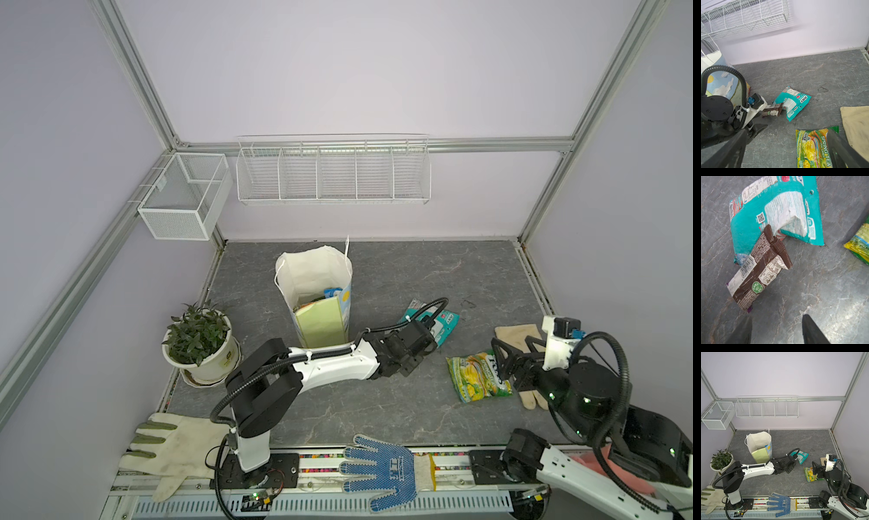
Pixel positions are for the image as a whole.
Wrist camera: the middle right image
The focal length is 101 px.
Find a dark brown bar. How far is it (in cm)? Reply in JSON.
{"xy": [759, 271], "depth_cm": 13.1}
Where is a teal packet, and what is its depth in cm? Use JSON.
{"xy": [774, 219], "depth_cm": 13.3}
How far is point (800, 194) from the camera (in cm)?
12.9
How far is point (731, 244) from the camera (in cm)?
20.0
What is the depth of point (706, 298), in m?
0.192
